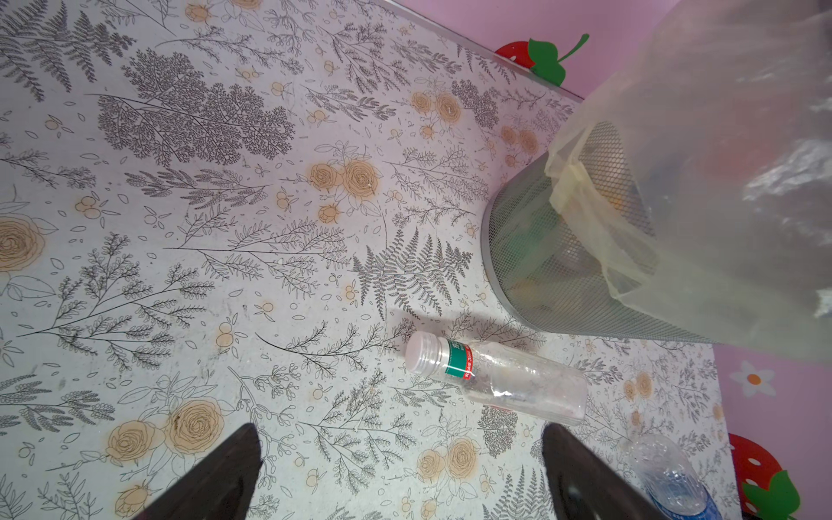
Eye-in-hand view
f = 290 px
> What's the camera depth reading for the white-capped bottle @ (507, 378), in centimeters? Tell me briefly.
The depth of the white-capped bottle @ (507, 378) is 28.1 cm.
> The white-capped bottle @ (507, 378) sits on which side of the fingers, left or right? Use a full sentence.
To grasp the white-capped bottle @ (507, 378), the jaws have to slide right.
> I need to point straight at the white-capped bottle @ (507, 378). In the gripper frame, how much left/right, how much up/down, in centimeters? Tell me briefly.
It's 9.8 cm right and 12.6 cm down.
